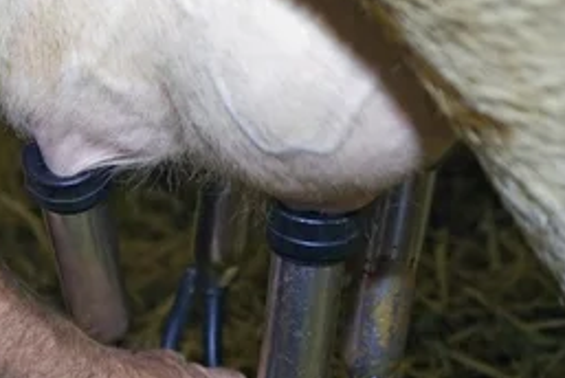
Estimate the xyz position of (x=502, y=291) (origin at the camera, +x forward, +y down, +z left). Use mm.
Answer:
(1817, 110, -236)

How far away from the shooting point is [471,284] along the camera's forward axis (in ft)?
6.01

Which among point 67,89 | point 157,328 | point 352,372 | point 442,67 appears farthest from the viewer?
point 157,328

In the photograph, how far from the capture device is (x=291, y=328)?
4.02 feet

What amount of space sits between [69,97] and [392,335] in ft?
1.17

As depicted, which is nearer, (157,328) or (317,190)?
(317,190)

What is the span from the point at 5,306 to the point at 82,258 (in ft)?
0.55

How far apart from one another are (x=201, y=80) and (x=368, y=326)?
349 mm

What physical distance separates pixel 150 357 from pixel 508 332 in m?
0.55

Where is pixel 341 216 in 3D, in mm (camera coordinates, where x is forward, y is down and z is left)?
(1175, 19, -41)

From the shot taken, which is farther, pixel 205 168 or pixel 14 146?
pixel 14 146

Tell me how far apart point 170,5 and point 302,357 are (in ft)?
1.01

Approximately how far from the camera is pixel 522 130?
0.97m

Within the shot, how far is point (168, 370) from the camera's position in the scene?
4.38 feet

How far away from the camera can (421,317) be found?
5.85 feet

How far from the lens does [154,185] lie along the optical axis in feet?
5.65

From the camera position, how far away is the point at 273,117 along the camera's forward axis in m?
1.07

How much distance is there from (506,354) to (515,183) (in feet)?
2.62

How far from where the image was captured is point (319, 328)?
1.23 meters

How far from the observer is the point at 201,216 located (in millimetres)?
1489

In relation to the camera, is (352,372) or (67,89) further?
(352,372)

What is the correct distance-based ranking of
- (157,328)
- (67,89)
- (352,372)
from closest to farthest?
1. (67,89)
2. (352,372)
3. (157,328)

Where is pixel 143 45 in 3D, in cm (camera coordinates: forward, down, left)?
(110, -10, 9)
